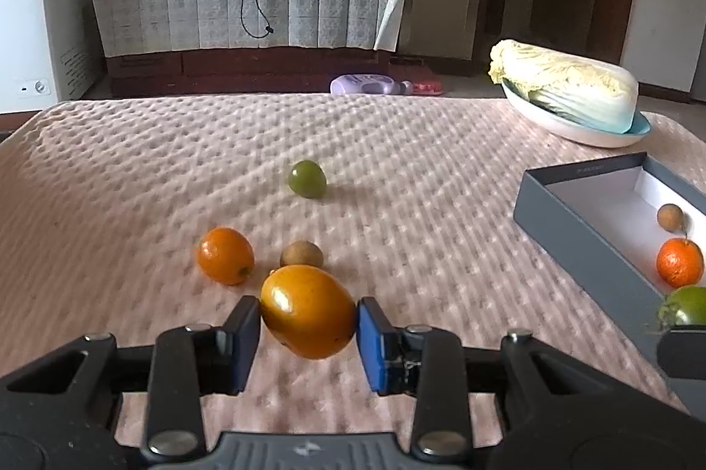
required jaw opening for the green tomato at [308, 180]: 2.7 centimetres
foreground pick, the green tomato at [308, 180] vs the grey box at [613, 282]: the grey box
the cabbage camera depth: 44.0 centimetres
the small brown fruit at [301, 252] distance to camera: 26.0 centimetres
